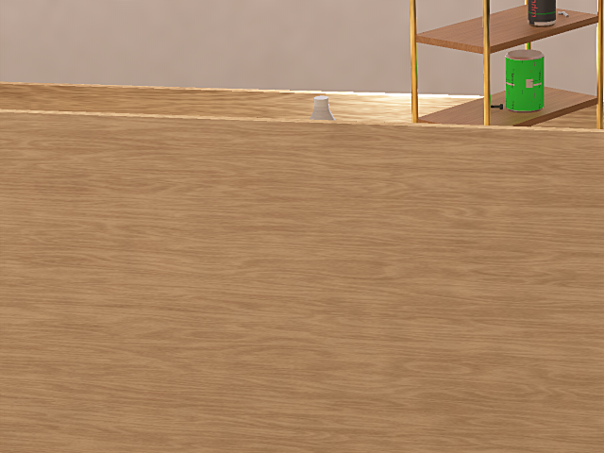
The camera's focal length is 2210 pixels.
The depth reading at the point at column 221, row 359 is 4.1 meters.
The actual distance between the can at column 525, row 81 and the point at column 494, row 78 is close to 3.3 meters.
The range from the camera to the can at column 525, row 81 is 4.2 meters.
